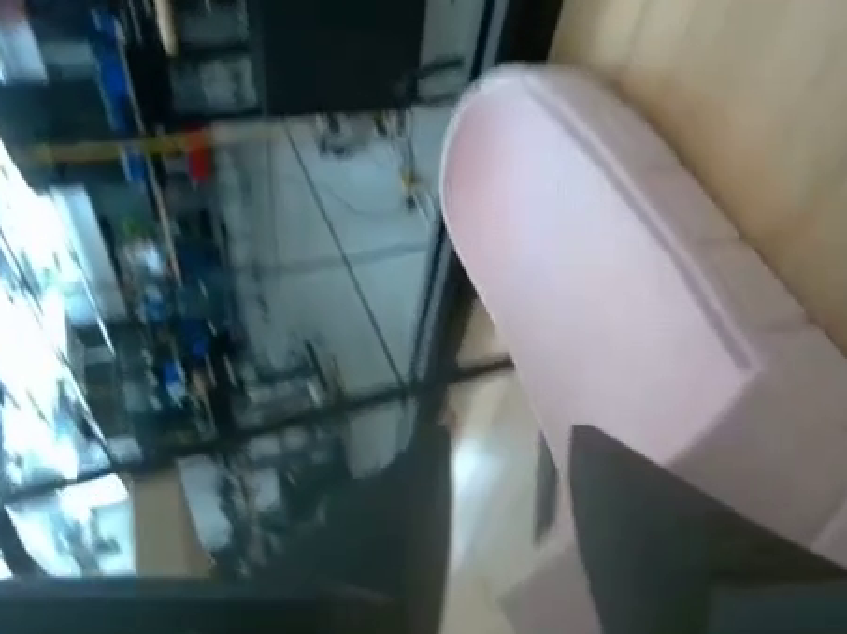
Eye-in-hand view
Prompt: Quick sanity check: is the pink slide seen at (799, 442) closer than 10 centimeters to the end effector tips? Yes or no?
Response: yes

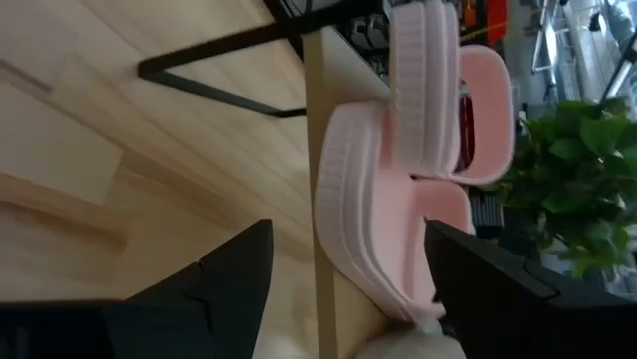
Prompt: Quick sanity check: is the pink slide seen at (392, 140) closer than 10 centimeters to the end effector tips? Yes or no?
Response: yes

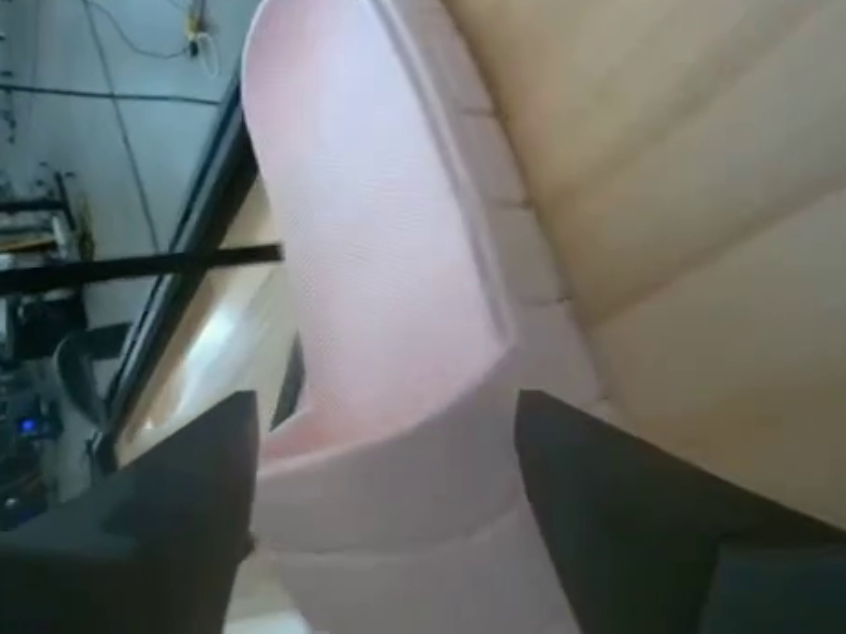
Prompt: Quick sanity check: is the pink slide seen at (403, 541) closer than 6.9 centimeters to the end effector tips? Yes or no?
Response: yes

